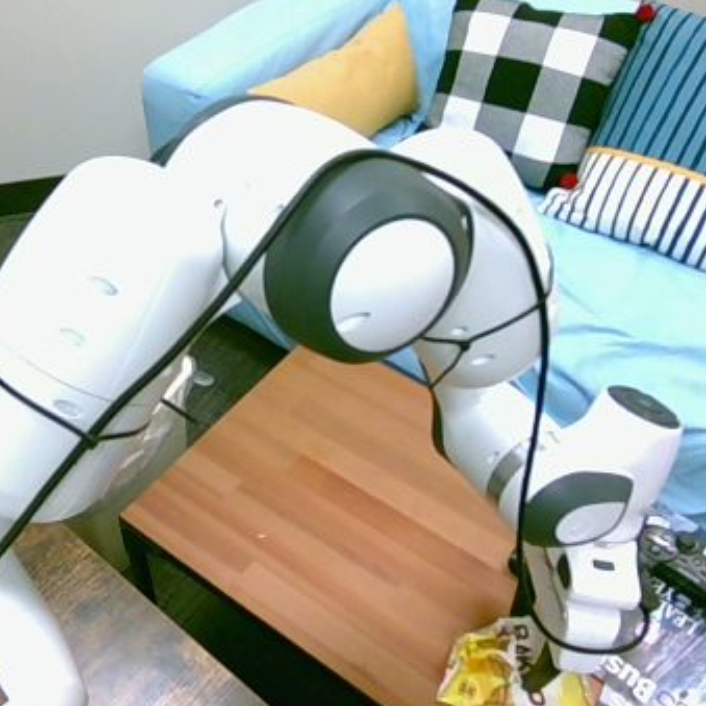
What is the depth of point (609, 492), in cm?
66.9
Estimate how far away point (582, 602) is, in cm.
74.0
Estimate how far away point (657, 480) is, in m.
0.712
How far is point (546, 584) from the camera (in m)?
0.829
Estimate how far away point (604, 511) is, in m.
0.680
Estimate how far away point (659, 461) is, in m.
0.700
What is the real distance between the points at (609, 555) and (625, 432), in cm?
13.2
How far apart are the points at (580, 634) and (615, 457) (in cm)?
17.4
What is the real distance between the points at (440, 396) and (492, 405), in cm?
5.3
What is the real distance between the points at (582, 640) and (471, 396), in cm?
24.3
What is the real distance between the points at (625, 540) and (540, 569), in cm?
12.6
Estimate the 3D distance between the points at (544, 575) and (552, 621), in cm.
5.8
